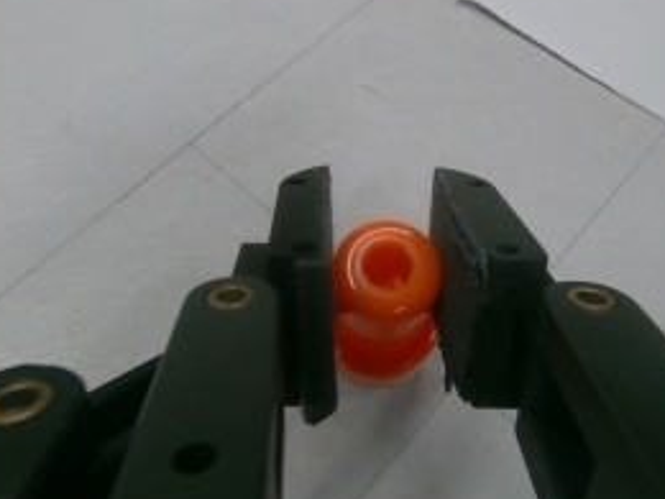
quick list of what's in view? A dark gripper with two jaws, a glossy orange knob-like object, a pale surface with thin lines, and a white sheet-like thing at the top right corner.
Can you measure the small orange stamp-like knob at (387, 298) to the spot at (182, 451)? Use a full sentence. The Euclidean distance from the small orange stamp-like knob at (387, 298) to the spot at (182, 451) measures 5.4 cm.
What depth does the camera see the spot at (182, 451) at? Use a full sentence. The range from the camera to the spot at (182, 451) is 5.4 cm.
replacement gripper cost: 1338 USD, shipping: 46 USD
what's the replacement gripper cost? The replacement gripper costs 1338 USD.
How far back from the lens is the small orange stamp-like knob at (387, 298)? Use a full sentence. The distance between the lens and the small orange stamp-like knob at (387, 298) is 10.0 cm.
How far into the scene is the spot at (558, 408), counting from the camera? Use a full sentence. The camera sees the spot at (558, 408) at a depth of 7.6 cm.
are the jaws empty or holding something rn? They're holding a shiny orange rounded object between them.
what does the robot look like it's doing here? It looks like it's picking up or placing a small orange object with the gripper.
